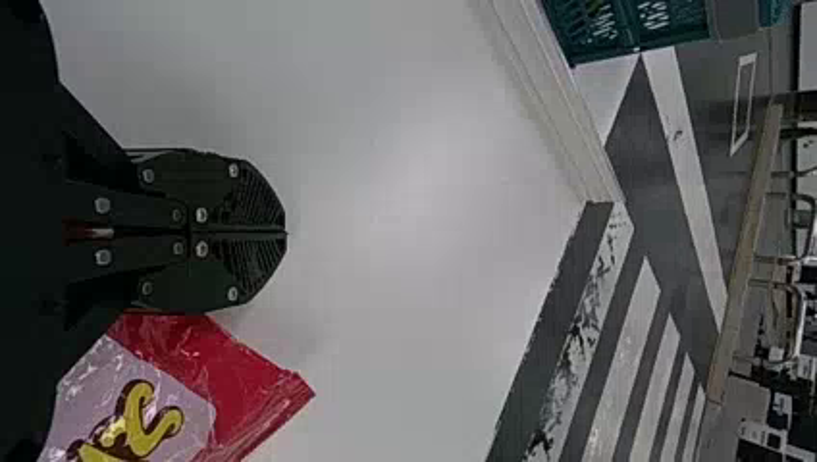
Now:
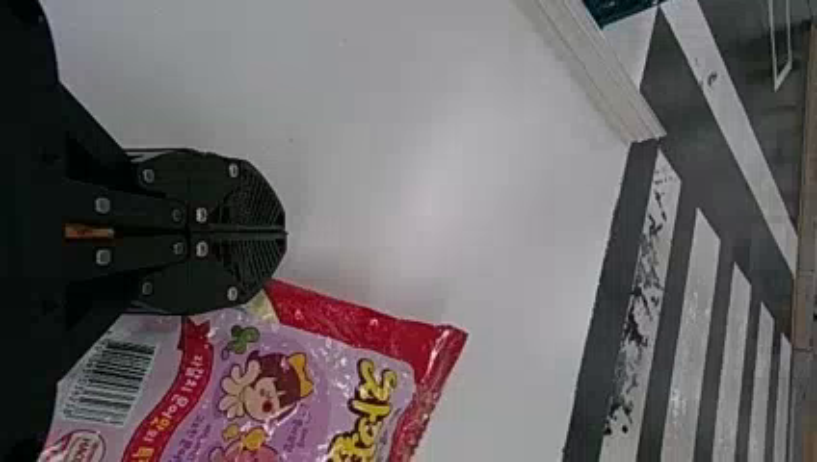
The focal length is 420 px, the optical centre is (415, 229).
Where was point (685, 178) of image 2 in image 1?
[637, 225]
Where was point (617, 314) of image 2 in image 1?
[552, 351]
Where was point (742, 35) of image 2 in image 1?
[710, 98]
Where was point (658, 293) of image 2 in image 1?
[594, 334]
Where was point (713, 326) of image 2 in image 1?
[641, 371]
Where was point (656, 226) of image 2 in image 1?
[603, 268]
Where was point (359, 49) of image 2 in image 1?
[215, 31]
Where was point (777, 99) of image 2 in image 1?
[730, 164]
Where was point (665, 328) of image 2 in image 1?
[596, 368]
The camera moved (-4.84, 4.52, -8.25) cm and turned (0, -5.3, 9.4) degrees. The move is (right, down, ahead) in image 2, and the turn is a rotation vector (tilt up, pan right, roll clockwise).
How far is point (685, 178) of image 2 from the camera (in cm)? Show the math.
Same point in image 1: (637, 225)
Lens distortion: small
Without the rotation = (637, 225) rotated by (0, 5.3, -9.4) degrees = (685, 183)
Disparity in y = 183 − 178 = 5 px, too small to triangulate
Depth ≈ 273.9 cm
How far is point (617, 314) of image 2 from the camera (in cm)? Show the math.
Same point in image 1: (552, 351)
Lens distortion: small
Without the rotation = (552, 351) rotated by (0, 5.3, -9.4) degrees = (615, 327)
Disparity in y = 327 − 314 = 13 px
Pixels from centre = 327 − 229 = 98 px
Depth = (focal length × move down − pixels from centre × move ahead) ÷ disparity = (420 × 4.52 − 98 × (-8.25)) ÷ 13 = (1898.4 − (-808.5)) ÷ 13 = 2706.9 ÷ 13 = 208.2 cm
